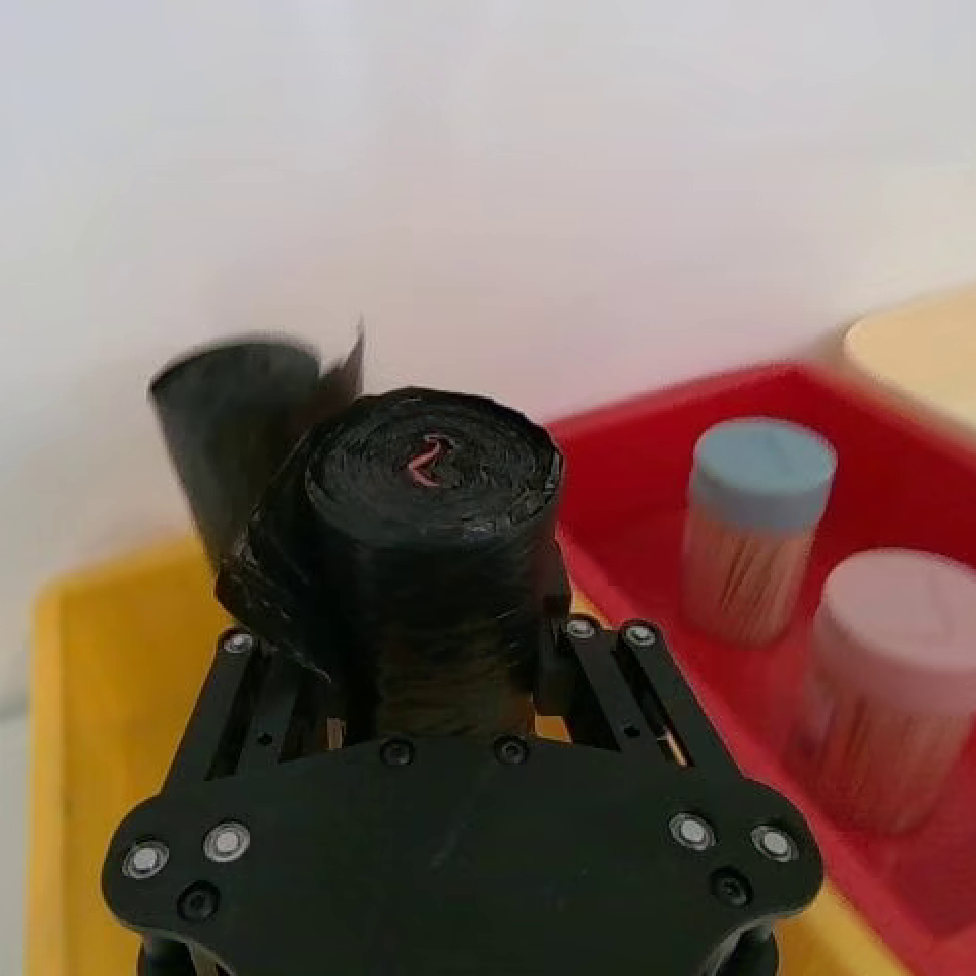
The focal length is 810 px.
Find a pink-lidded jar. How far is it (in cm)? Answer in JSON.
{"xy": [916, 635], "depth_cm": 22.5}
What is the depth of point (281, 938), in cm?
8.8
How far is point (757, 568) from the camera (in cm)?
31.0
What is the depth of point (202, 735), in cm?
12.7
